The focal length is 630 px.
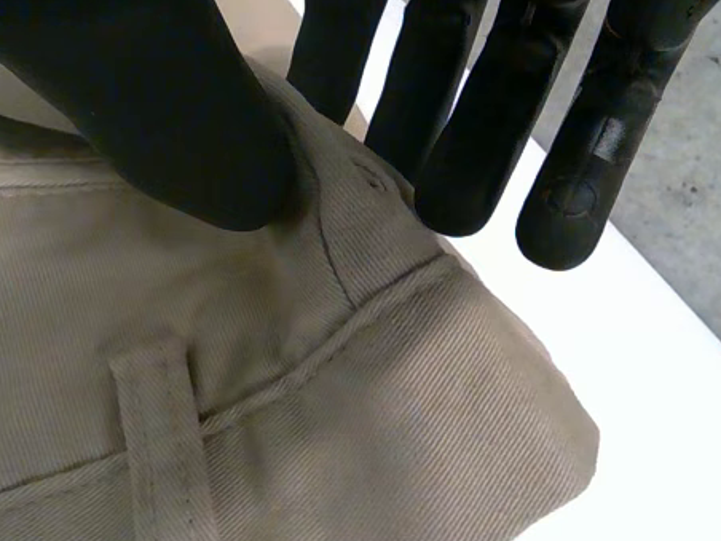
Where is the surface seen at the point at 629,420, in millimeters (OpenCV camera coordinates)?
(164, 91, 383)

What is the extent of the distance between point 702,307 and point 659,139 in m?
0.17

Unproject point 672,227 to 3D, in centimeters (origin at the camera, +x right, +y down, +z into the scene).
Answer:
(30.4, -4.2, 60.7)

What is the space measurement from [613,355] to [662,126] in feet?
0.90

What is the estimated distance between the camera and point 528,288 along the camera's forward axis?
0.42 m

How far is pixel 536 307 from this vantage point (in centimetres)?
41.1

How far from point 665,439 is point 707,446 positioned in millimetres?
58

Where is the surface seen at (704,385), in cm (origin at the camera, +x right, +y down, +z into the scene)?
(28.3, 9.5, 51.6)

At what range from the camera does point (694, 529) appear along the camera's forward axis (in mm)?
352

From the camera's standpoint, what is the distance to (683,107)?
577 millimetres

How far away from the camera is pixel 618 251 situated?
598 mm

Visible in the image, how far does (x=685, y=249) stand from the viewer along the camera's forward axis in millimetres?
605

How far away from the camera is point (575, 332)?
1.382 feet

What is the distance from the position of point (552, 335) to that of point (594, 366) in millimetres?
35

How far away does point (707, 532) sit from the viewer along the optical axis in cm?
35.8

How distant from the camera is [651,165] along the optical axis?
604 millimetres
